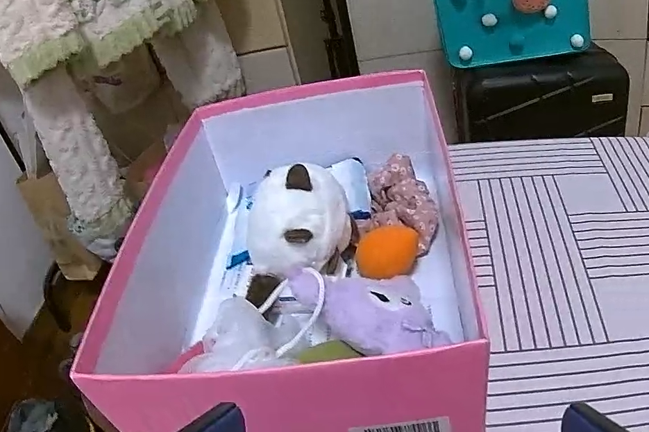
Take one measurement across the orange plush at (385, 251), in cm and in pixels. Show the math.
Real span ≈ 4.4 cm
Edges: (355, 251), (418, 251)
Apparent span = 418 - 355 = 63 px
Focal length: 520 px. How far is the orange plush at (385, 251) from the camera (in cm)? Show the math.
Distance from the camera = focal length · real span / apparent span = 520 · 4.4 / 63 = 36.3 cm
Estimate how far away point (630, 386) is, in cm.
30.1
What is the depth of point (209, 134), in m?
0.43
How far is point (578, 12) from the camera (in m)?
0.84
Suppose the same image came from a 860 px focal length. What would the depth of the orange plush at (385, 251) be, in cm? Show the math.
Distance from the camera = focal length · real span / apparent span = 860 · 4.4 / 63 = 60.1 cm
